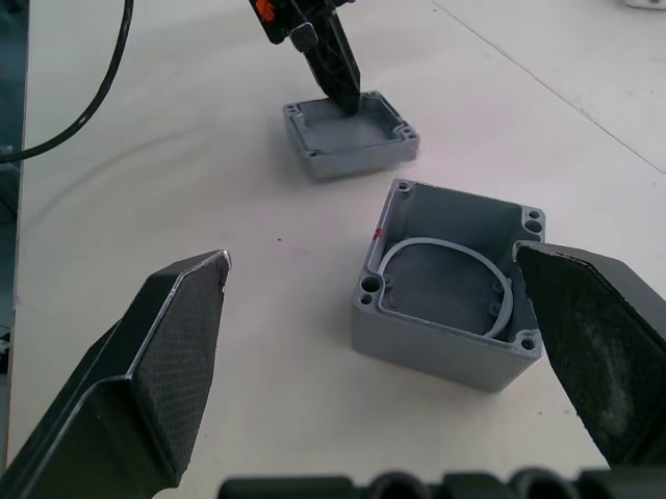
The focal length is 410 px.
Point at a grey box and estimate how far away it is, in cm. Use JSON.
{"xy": [410, 332], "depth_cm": 15.6}
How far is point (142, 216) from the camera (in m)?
0.24
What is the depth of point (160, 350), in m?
0.06
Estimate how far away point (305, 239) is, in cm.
23.0
